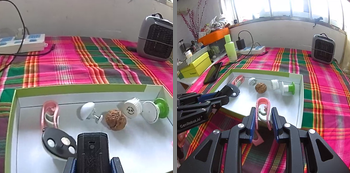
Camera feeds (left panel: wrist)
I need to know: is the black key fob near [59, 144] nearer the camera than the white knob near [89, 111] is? yes
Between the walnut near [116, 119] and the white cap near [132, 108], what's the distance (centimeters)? 4.0
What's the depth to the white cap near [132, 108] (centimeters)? 21.6
